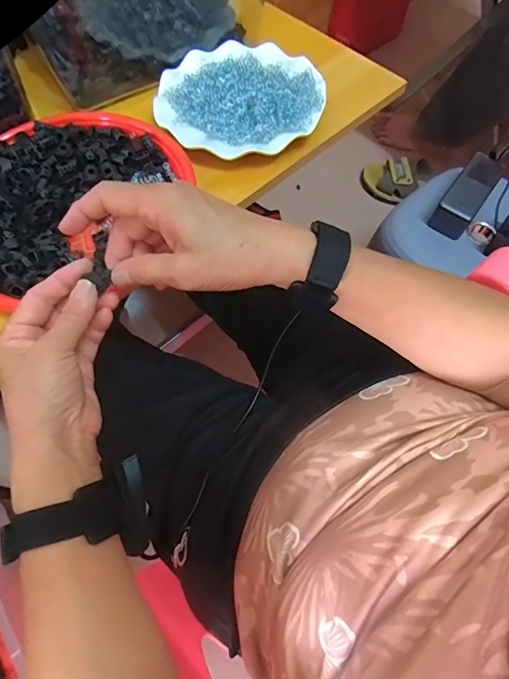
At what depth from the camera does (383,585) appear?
22.8 cm

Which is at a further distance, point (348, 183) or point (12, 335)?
point (348, 183)

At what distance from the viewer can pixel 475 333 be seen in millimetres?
288

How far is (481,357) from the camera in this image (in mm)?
299

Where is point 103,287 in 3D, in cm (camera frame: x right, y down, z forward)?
(-11.0, -3.7, 31.1)

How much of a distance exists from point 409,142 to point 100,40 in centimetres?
92.1

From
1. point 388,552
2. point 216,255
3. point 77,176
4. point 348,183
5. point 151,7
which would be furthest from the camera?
point 348,183

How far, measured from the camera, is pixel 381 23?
4.225 feet

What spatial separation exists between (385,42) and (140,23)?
1213 millimetres

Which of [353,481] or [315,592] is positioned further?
[353,481]

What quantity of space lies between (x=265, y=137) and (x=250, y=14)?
235 mm

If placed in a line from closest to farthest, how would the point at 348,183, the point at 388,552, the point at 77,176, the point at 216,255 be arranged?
the point at 388,552, the point at 216,255, the point at 77,176, the point at 348,183

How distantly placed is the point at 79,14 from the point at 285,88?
0.252m

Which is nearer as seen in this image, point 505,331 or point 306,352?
point 505,331

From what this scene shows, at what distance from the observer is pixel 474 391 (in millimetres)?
324

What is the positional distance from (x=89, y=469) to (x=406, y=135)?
47.38 inches

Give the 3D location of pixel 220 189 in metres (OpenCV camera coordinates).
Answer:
(-0.037, -0.165, 0.471)

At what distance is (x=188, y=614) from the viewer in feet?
1.190

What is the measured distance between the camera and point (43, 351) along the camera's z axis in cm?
27.3

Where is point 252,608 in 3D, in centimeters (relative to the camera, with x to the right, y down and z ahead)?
(-0.2, 20.2, 32.1)

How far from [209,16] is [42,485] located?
0.575m

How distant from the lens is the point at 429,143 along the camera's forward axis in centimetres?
115.1

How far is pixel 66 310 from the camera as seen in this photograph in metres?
0.294
